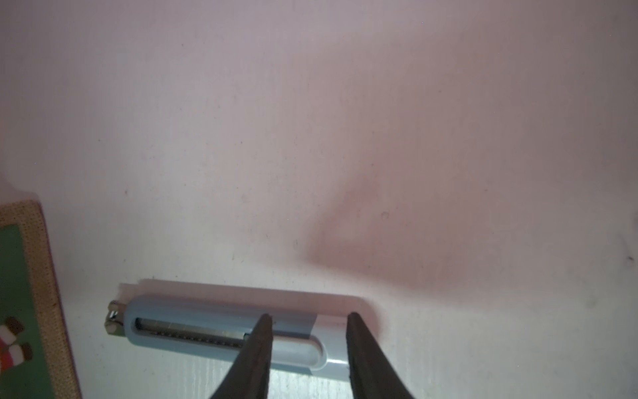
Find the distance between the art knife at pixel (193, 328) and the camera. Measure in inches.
Roughly 5.1 in from the viewpoint.
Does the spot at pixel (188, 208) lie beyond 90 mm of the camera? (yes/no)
Yes.
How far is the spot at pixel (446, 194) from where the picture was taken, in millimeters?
The depth is 109 mm.
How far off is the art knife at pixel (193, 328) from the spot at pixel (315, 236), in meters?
It's about 0.087 m.
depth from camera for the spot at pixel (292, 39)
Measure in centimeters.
Looks like 12.3 cm.
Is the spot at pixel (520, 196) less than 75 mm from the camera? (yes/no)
No.
